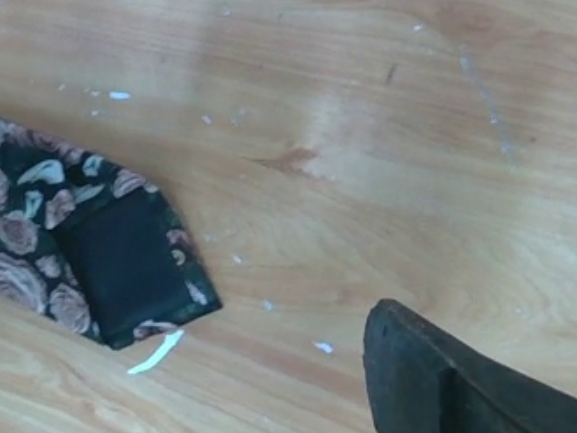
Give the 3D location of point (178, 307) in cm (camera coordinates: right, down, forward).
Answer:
(-4.4, 3.6, 29.5)

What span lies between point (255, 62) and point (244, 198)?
5.1cm

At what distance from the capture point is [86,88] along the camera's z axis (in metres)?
0.296

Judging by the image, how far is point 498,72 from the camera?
253 millimetres

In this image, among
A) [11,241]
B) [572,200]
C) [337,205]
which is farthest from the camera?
[11,241]

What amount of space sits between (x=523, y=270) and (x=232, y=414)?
0.412ft

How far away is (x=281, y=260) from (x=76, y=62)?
11.4 cm

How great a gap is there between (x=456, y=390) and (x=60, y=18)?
0.812 feet

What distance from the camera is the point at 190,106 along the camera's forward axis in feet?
0.933

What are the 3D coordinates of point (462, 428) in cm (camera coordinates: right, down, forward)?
(2.1, 2.6, 9.5)

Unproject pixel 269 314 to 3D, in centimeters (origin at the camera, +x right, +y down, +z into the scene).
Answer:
(-0.8, 3.8, 29.1)

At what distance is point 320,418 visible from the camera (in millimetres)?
293

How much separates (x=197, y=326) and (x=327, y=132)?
0.094 meters

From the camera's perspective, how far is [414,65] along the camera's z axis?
0.260m

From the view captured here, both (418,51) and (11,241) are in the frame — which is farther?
(11,241)

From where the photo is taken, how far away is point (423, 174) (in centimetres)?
26.6

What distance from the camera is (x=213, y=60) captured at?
10.99 inches

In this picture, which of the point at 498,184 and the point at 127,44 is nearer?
the point at 498,184

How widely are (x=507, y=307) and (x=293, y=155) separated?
0.091m

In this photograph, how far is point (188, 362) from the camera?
30.5 cm

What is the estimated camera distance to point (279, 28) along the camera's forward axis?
27.0 centimetres

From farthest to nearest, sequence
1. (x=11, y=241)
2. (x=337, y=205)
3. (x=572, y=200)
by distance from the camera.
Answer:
(x=11, y=241) > (x=337, y=205) > (x=572, y=200)

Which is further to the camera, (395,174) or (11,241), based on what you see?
(11,241)
